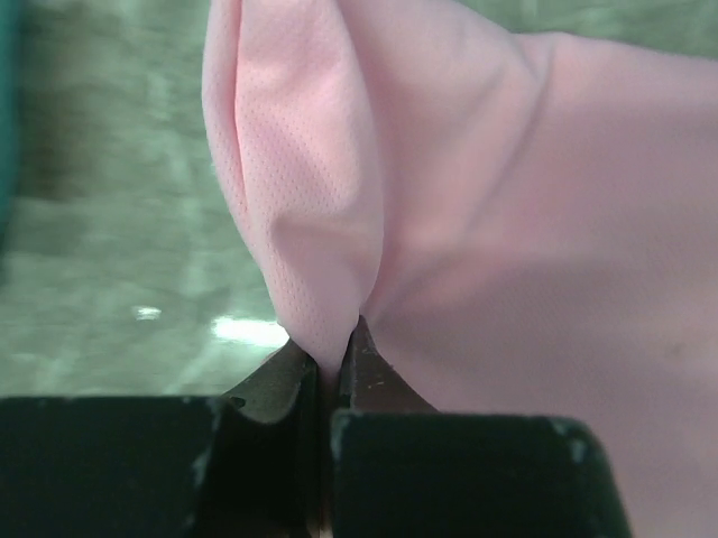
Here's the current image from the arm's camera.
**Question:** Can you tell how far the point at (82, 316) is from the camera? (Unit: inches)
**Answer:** That's 7.3 in.

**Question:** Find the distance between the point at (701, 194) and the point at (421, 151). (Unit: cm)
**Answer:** approx 8.6 cm

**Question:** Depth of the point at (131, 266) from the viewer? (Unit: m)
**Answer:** Estimated at 0.176 m.

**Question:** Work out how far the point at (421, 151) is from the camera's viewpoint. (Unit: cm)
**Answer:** It's about 13.7 cm away.

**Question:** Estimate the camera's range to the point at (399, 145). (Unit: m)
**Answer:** It's about 0.137 m away.

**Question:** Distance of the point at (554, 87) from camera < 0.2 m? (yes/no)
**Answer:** yes

